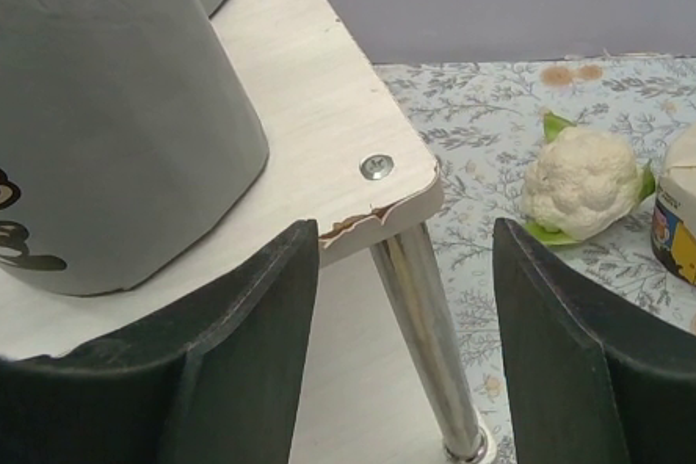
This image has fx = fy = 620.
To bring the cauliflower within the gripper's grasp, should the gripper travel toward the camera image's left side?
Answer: no
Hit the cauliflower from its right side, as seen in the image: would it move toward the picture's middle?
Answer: yes
